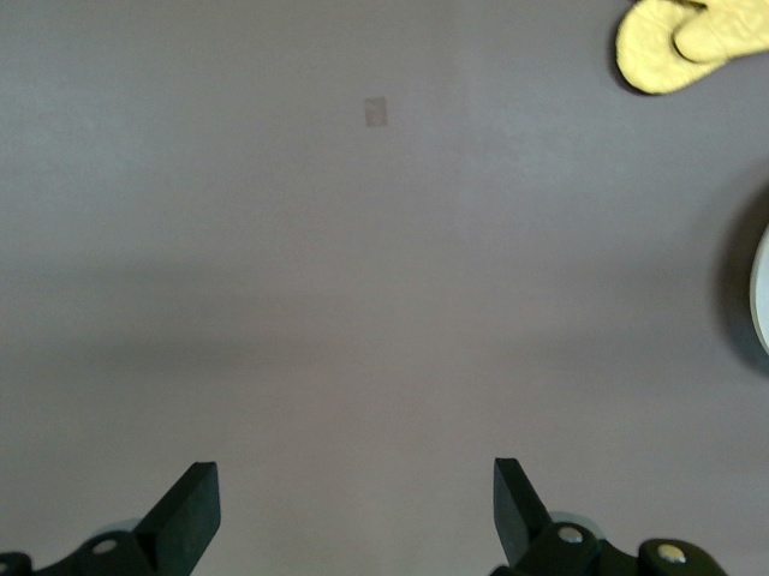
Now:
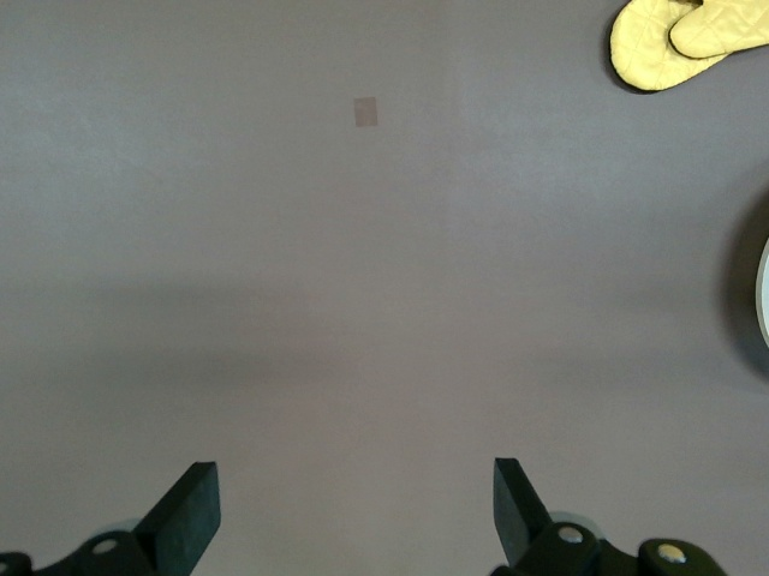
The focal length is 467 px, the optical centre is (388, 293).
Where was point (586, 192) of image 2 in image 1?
[591, 193]
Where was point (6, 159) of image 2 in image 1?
[5, 158]
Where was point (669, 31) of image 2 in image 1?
[674, 35]
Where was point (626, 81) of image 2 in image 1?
[631, 83]
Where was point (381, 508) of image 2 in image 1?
[389, 502]
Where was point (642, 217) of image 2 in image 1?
[643, 217]
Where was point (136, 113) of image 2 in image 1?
[141, 112]
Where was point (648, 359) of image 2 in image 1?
[646, 353]
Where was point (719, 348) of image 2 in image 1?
[713, 342]
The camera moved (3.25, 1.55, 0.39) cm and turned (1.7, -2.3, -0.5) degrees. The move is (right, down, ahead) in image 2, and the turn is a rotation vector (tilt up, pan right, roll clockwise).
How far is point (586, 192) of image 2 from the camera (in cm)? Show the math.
Match in image 1: (591, 193)
Lens distortion: small
Without the rotation = (591, 193) rotated by (-1.7, 2.3, 0.5) degrees = (613, 208)
Disparity in x = 613 − 586 = 27 px
Pixels from centre = 613 − 388 = 225 px
Depth = (focal length × move right − pixels from centre × move ahead) / disparity = (467 × 3.25 − 225 × 0.39) / 27 = (1517.75 − 87.75) / 27 = 1430 / 27 = 53.0 cm
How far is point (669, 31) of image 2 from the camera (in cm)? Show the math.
Match in image 1: (674, 35)
Lens distortion: small
Without the rotation = (674, 35) rotated by (-1.7, 2.3, 0.5) degrees = (698, 49)
Disparity in x = 698 − 669 = 29 px
Pixels from centre = 698 − 388 = 310 px
Depth = (focal length × move right − pixels from centre × move ahead) / disparity = (467 × 3.25 − 310 × 0.39) / 29 = (1517.75 − 120.9) / 29 = 1396.85 / 29 = 48.2 cm
